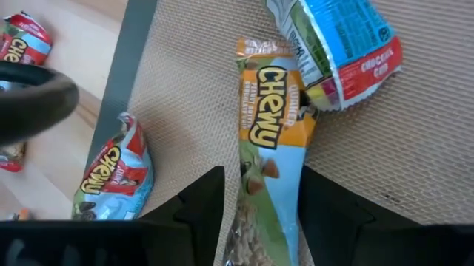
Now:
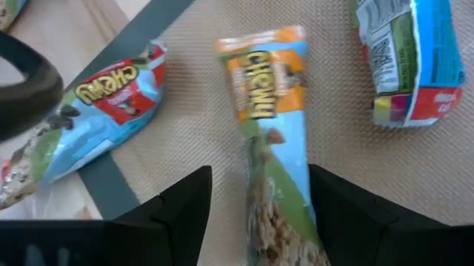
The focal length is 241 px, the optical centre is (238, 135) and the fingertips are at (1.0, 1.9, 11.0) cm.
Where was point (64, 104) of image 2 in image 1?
[80, 203]
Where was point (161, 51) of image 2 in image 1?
[132, 119]
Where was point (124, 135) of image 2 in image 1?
[139, 202]
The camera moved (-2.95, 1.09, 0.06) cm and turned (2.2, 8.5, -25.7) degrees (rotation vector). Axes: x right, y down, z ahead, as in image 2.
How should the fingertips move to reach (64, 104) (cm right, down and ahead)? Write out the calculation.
In image 1: (80, 203)
Lens distortion: small
Corrected for the turn = (80, 203) rotated by (-2.2, -8.5, 25.7) degrees = (4, 128)
Shift in x = 4 - 64 = -60 px
Pixels from centre = 4 - 238 = -234 px
Depth = (focal length * move right - pixels from centre * move ahead) / shift = (241 * (-2.95) - (-234) * 0.06) / (-60) = (-710.95 - (-14.04)) / (-60) = -696.91 / (-60) = 11.6 cm
Right of the camera = (x - centre x) * depth / focal length = (64 - 238) * 11.6 / 241 = -8.4 cm
Down from the camera = (y - centre y) * depth / focal length = (104 - 135) * 11.6 / 241 = -1.5 cm
Offset = (right, down, depth) - fingertips = (-8.4, -1.5, 11.6) - (1.0, 1.9, 11.0) = (-9.4, -3.4, 0.6) cm
Between the fingers? no
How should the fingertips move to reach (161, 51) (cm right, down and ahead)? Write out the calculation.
In image 1: (132, 119)
Lens distortion: small
Corrected for the turn = (132, 119) rotated by (-2.2, -8.5, 25.7) degrees = (105, 71)
Shift in x = 105 - 161 = -56 px
Pixels from centre = 105 - 238 = -133 px
Depth = (focal length * move right - pixels from centre * move ahead) / shift = (241 * (-2.95) - (-133) * 0.06) / (-56) = (-710.95 - (-7.98)) / (-56) = -702.97 / (-56) = 12.6 cm
Right of the camera = (x - centre x) * depth / focal length = (161 - 238) * 12.6 / 241 = -4.0 cm
Down from the camera = (y - centre y) * depth / focal length = (51 - 135) * 12.6 / 241 = -4.4 cm
Offset = (right, down, depth) - fingertips = (-4.0, -4.4, 12.6) - (1.0, 1.9, 11.0) = (-5.0, -6.3, 1.6) cm
Between the fingers? no
